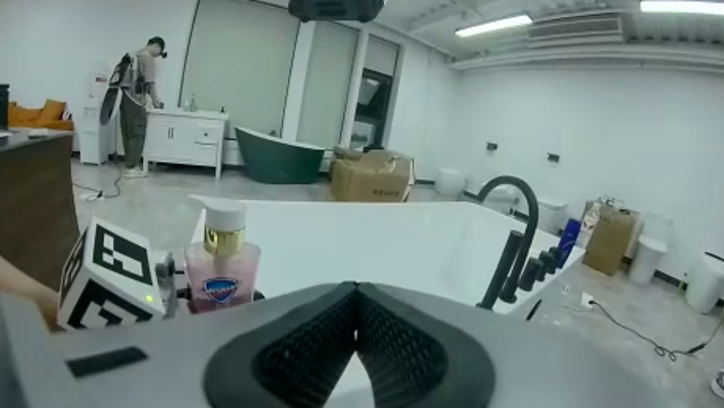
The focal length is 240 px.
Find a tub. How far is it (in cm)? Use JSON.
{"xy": [271, 159], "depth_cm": 293.1}
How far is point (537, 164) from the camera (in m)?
3.193
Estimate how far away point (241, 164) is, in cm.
333.4
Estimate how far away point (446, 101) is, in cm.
460.7
